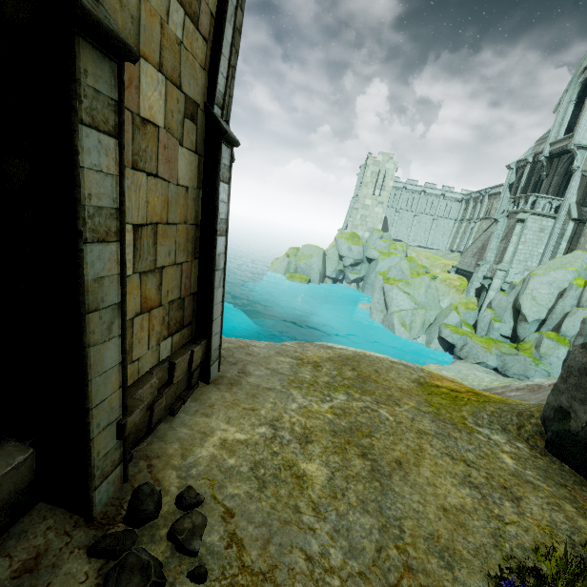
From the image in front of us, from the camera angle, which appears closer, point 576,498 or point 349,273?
point 576,498

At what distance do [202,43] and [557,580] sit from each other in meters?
10.6

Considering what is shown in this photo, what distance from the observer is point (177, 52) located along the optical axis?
5.01m

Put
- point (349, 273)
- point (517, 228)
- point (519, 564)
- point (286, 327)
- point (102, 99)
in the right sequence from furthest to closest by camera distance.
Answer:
1. point (349, 273)
2. point (286, 327)
3. point (517, 228)
4. point (519, 564)
5. point (102, 99)

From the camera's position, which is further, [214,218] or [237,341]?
[237,341]

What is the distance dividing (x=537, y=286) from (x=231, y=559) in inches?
1039

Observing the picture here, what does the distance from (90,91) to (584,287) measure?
85.7 feet

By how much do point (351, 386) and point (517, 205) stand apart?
1161 inches

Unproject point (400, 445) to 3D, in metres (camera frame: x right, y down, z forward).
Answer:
(2.44, 3.47, 7.01)

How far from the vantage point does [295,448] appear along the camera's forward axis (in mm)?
6238

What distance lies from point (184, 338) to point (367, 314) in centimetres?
3182

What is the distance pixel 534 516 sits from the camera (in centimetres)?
571

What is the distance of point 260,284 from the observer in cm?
4728

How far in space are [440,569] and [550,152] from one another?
117 ft

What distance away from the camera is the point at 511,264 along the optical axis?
27.1 metres

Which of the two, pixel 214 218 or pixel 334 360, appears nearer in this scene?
pixel 214 218

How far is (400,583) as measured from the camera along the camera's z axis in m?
4.29

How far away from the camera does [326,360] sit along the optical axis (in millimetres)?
11027

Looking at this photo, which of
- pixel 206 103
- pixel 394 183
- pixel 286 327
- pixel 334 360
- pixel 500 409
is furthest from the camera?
pixel 394 183

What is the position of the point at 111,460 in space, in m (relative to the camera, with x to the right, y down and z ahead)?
(-2.52, 2.32, 4.25)

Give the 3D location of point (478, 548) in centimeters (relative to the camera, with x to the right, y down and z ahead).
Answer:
(299, 412, 499)

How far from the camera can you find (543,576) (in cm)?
464

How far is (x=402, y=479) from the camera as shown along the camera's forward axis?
6.08 metres
